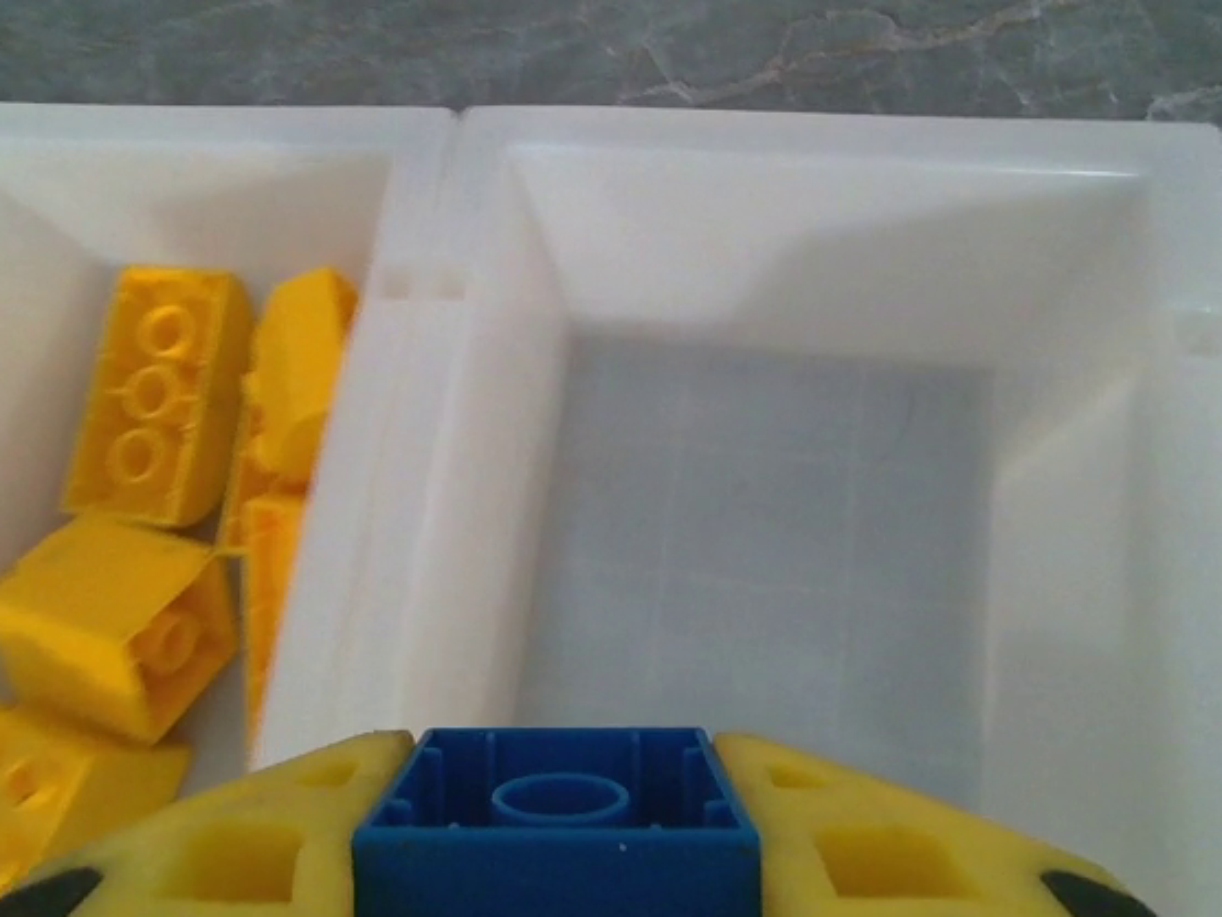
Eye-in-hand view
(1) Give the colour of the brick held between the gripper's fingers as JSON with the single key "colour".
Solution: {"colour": "blue"}
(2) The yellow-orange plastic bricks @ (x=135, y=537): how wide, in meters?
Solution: about 0.049 m
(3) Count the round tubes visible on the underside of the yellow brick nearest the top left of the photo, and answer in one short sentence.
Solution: There are three round tubes on its underside.
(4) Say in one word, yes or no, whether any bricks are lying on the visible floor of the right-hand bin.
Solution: No
